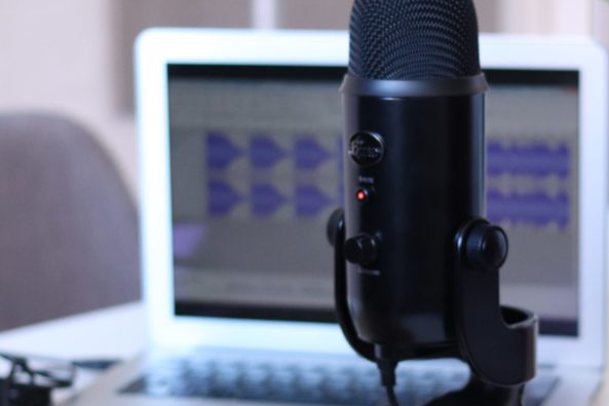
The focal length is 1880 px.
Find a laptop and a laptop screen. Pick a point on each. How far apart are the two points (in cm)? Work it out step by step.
Laptop: pixel (278, 247), depth: about 128.1 cm
Laptop screen: pixel (297, 187), depth: about 127.5 cm
Offset in the image plane: about 4.3 cm
Depth offset = 128.1 - 127.5 = 0.6 cm
Total distance = sqrt(offset in the image plane^2 + depth offset^2) = sqrt(4.3^2 + 0.6^2) = 4.3 cm
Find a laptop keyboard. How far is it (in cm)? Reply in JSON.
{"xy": [308, 382], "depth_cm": 119.8}
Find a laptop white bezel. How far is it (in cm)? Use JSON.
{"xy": [337, 53], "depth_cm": 125.2}
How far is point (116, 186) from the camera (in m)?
1.645
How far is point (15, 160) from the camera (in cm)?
158.3
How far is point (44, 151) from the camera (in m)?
1.606
